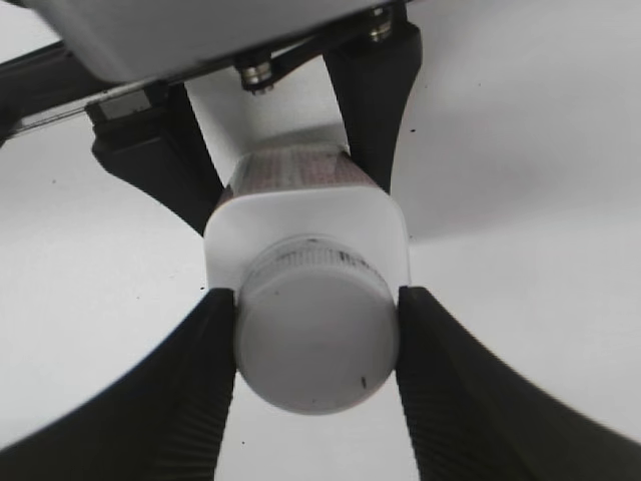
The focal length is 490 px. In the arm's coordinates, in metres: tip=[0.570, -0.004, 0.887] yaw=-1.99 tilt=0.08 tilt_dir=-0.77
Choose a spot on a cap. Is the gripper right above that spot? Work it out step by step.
Cap: at (315, 345)
Going straight down, the gripper lands at: (317, 325)
Offset right in the image ~ -0.001 m
Offset up in the image ~ 0.002 m
Image right, in the arm's axes = (cos(yaw), sin(yaw)) = (cos(-1.99), sin(-1.99)) = (-0.407, -0.913)
Image up, in the arm's axes = (-sin(yaw), cos(yaw)) = (0.913, -0.407)
Move = offset right * image right + offset up * image up = -0.001 * (-0.407, -0.913) + 0.002 * (0.913, -0.407) = (0.002, 0.000) m
Goal = tip + move = (0.570, -0.004) + (0.002, 0.000) = (0.572, -0.004) m
Distance to move = sqrt(0.002**2 + 0.000**2) = 0.002 m
Lined up (within 0.02 m)? 0.002 < 0.02, so yes
